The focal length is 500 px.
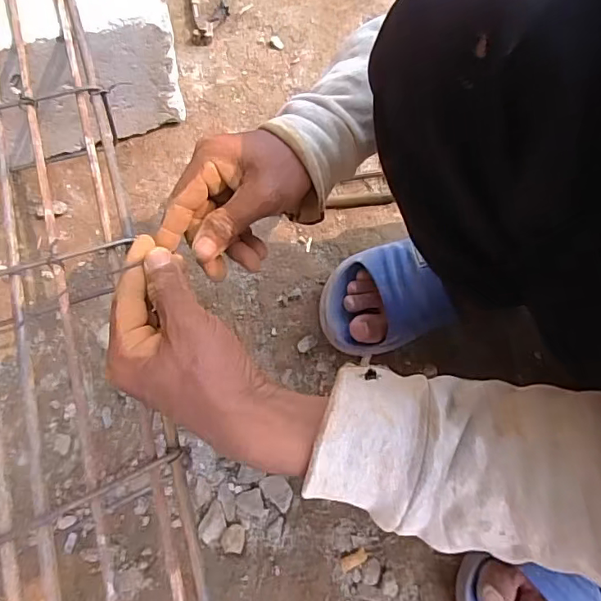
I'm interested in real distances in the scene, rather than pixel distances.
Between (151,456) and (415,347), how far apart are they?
1.109 feet

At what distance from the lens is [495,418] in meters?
0.296

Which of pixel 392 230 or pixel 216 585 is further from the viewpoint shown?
pixel 392 230

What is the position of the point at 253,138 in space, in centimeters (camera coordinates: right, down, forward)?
(-3.4, -11.3, 32.5)

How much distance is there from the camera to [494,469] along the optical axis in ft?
0.909

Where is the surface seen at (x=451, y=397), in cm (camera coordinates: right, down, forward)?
(8.4, 5.1, 31.0)

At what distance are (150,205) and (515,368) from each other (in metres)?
0.480

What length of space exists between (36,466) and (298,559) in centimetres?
27.9

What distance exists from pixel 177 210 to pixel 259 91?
1.554ft

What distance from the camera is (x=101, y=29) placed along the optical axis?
483 mm

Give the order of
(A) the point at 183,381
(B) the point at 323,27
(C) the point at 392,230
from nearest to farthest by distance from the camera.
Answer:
(A) the point at 183,381, (C) the point at 392,230, (B) the point at 323,27

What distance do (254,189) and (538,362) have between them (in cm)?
43.6

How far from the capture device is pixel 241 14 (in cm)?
76.8

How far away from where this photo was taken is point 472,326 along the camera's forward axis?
1.972ft

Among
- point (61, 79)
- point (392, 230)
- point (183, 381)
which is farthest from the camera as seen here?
point (392, 230)

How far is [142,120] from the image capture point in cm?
63.7

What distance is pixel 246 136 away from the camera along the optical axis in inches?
12.82

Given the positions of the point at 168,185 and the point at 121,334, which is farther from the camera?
the point at 168,185

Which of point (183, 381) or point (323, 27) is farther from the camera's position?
point (323, 27)

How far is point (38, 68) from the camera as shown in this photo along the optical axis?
0.492 meters

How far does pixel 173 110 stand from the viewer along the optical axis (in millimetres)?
641

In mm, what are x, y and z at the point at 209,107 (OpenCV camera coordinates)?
(-141, -295, 701)

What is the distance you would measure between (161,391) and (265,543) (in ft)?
1.017
